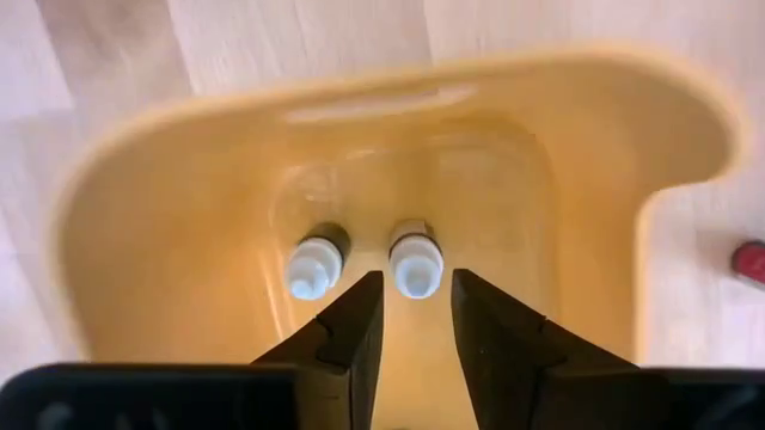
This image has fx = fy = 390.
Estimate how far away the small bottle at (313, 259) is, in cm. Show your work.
Actual size ≈ 1.7 cm
Edges: (292, 252), (341, 269)
Size in pixels = √((341 - 292)² + (269 - 252)²) = 52 px
Depth = focal length · actual size / size in pixels = 390 · 1.7 / 52 = 12.8 cm
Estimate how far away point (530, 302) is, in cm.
16.1
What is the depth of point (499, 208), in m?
0.15
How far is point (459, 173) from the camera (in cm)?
15.2
